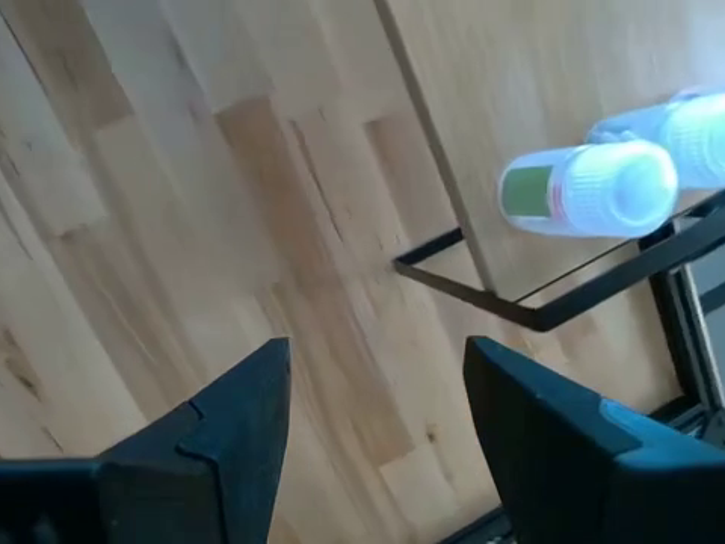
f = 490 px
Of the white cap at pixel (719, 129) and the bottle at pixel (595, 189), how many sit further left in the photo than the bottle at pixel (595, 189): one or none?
None
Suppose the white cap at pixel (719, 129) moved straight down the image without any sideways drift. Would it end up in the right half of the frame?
Yes
